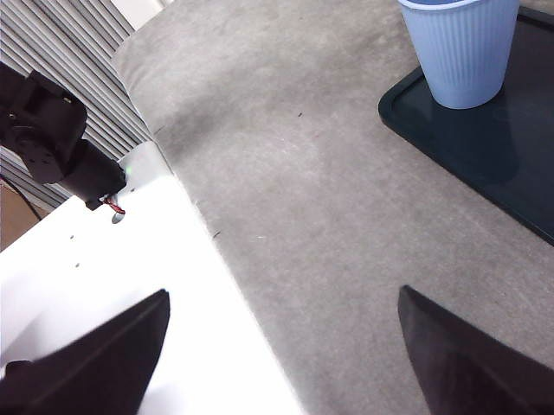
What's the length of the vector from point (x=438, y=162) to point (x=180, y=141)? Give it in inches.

That's roughly 12.5in.

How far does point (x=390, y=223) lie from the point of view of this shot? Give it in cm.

The depth is 31.0cm.

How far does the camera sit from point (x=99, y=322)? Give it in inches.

Point (x=99, y=322) sits about 15.3in away.

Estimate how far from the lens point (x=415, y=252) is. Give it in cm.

Roughly 28.9cm.

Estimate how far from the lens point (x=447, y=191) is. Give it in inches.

12.0in from the camera.

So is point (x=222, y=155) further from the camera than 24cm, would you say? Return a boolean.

True

